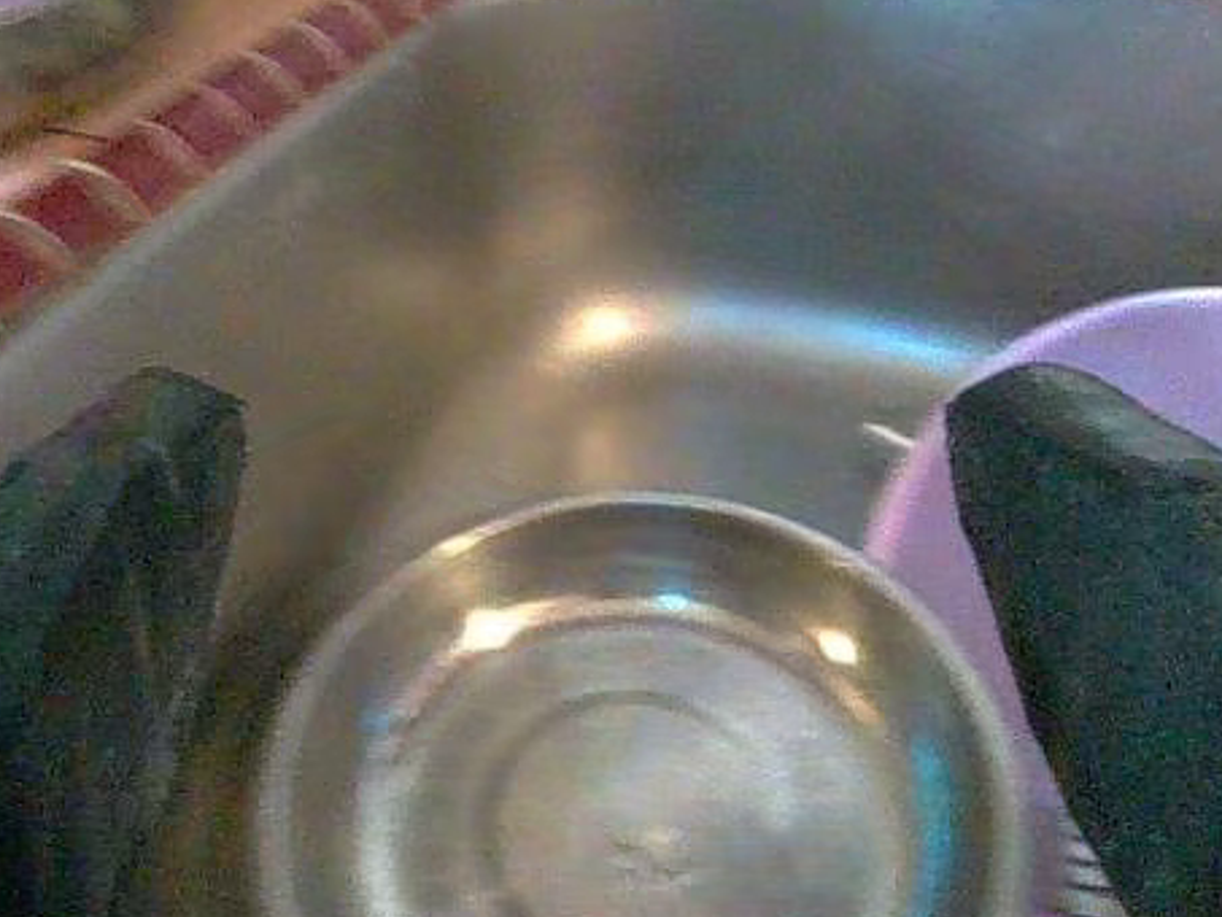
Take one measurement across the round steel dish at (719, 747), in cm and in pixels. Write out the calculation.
Real size ≈ 16.1 cm
Endpoints: (265, 747), (1002, 747)
Apparent size = 1002 - 265 = 737 px
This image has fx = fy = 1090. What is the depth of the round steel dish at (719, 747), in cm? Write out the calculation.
Distance from the camera = focal length * real size / apparent size = 1090 * 16.1 / 737 = 23.8 cm
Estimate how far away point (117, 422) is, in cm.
8.1
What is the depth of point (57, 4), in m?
0.208
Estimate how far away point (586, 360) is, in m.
0.352
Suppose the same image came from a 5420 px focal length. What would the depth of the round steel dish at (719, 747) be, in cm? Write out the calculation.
Distance from the camera = focal length * real size / apparent size = 5420 * 16.1 / 737 = 118.4 cm
